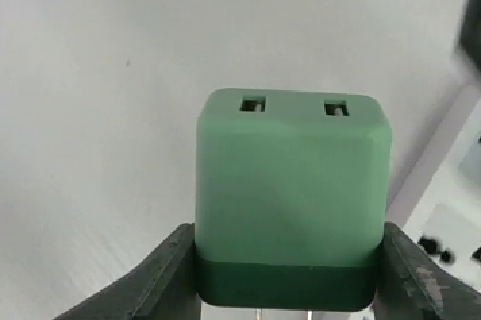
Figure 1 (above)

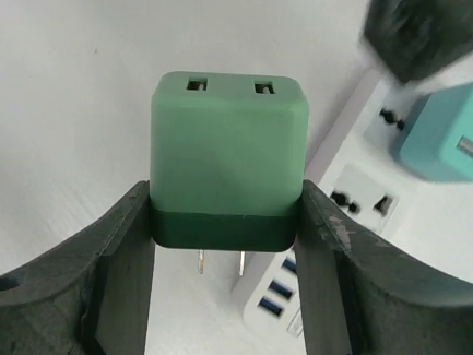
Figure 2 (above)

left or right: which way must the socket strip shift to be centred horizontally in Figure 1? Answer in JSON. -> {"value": "left"}
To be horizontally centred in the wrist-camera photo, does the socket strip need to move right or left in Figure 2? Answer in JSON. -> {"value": "left"}
